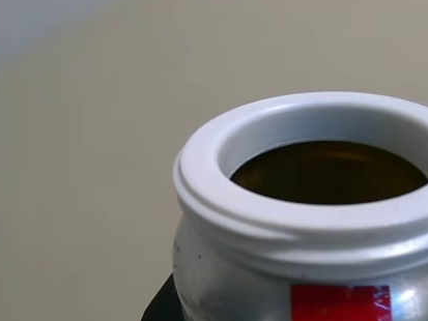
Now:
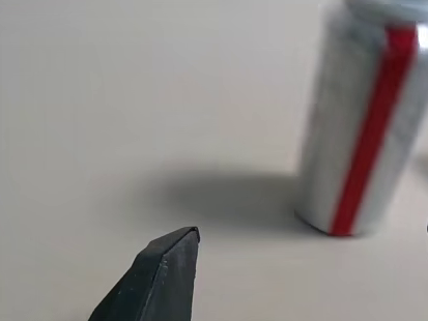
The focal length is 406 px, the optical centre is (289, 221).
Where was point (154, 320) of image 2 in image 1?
on the gripper
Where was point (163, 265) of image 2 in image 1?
on the gripper
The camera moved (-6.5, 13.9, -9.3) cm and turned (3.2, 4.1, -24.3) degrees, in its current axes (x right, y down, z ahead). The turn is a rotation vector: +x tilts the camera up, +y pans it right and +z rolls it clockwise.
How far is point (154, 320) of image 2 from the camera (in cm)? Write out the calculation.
Match in image 1: it moves with the camera, so can't triangulate
Estimated depth: about 8.6 cm
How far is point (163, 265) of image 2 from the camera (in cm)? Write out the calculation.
Match in image 1: it moves with the camera, so can't triangulate
Estimated depth: about 9.7 cm
